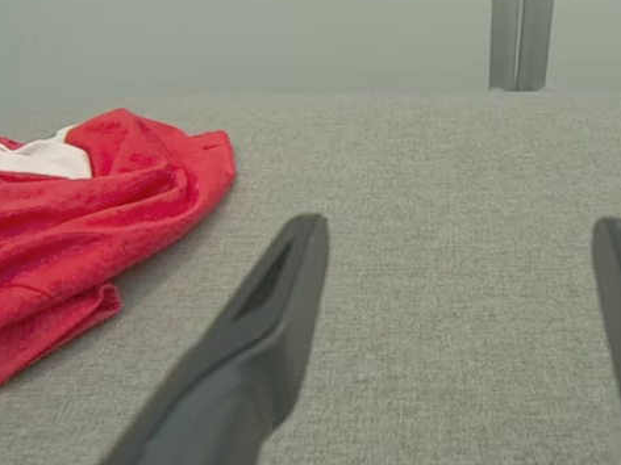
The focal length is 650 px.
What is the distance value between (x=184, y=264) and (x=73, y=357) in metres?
0.062

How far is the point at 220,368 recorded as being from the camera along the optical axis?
0.078 metres

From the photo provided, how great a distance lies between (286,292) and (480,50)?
0.746 meters

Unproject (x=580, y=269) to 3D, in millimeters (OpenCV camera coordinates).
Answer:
(123, 18, 277)

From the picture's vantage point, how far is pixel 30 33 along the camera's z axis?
83.0 cm

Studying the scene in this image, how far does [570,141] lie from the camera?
37.8 cm

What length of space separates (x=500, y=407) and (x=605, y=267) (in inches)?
5.80

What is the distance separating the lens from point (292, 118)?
0.452m

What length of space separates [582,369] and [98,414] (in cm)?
18.1

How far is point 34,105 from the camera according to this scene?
0.882 meters

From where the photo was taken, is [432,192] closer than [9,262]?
No

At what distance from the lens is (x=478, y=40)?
2.486 ft

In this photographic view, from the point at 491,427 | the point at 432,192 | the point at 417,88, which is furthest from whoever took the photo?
the point at 417,88

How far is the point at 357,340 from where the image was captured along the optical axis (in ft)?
0.866

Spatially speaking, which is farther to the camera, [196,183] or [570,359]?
[196,183]

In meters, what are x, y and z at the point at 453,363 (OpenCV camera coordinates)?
(0.056, 0.051, 0.246)

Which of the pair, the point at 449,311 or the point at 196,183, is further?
the point at 196,183

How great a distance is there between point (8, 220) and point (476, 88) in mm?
630

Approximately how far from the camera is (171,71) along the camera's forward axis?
83.4 centimetres

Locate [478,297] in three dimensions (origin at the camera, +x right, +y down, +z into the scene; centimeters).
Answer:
(7.3, 2.8, 27.3)

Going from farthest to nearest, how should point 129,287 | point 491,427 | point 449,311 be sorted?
1. point 129,287
2. point 449,311
3. point 491,427

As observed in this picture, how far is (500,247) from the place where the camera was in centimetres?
29.7

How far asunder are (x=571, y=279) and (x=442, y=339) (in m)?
0.068
